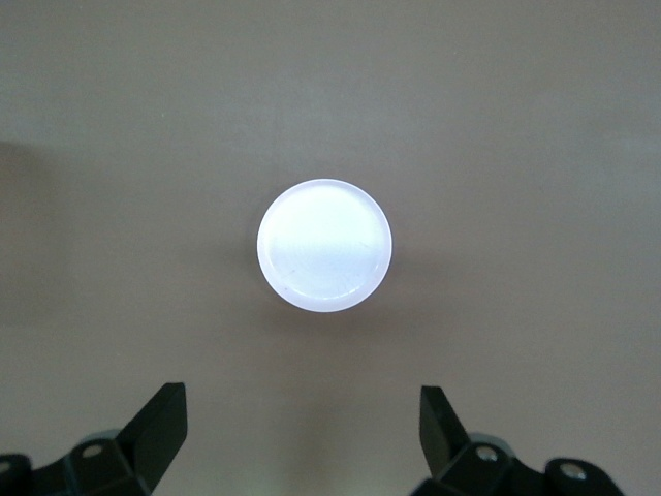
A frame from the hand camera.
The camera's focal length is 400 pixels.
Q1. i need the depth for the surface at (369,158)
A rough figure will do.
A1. Around 22 inches

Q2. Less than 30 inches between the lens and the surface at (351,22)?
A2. Yep

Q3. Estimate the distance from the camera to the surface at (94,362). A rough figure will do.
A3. Around 23 inches

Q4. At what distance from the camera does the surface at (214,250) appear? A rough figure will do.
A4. Around 22 inches

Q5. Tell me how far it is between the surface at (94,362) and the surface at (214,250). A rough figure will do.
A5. Around 10 inches

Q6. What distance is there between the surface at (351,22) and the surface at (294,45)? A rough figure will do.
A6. Around 3 inches

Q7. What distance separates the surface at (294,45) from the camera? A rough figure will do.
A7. Around 21 inches

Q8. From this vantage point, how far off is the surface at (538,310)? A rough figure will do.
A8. Around 23 inches

